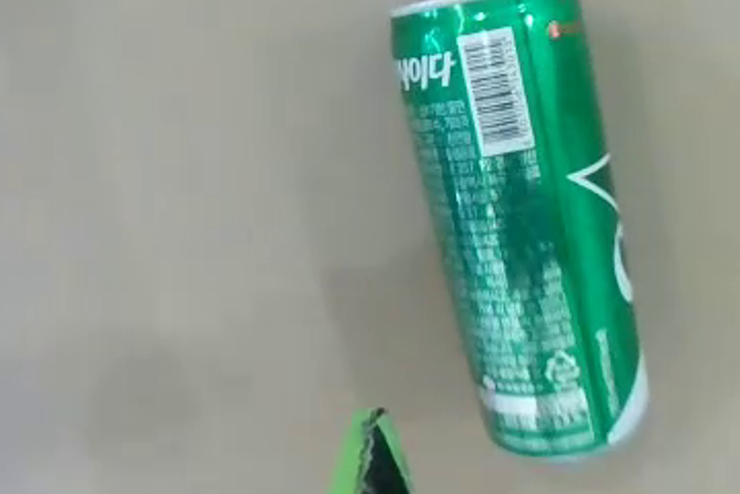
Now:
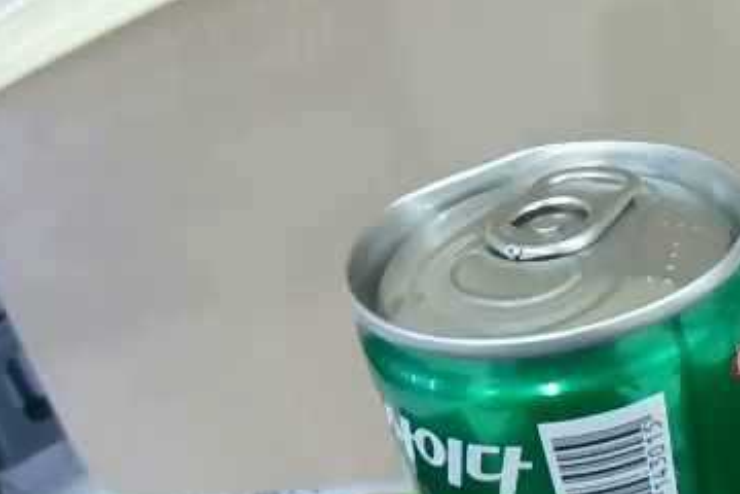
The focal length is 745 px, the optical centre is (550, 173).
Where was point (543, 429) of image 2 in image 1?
moved
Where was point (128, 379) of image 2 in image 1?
out of view
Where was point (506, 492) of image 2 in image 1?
moved
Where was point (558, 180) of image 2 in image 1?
moved
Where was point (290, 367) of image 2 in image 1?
out of view
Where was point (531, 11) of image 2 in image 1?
[296, 60]
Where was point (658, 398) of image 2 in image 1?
moved
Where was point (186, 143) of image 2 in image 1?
out of view
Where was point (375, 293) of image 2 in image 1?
on the gripper
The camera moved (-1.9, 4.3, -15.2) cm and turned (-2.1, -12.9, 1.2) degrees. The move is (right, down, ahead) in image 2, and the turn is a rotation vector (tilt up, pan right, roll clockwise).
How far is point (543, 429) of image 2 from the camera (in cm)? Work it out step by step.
Match in image 1: it moved, so can't triangulate
Estimated depth ≈ 8.6 cm
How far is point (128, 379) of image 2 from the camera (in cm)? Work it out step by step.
Match in image 1: out of view, so can't triangulate
Estimated depth ≈ 49.1 cm
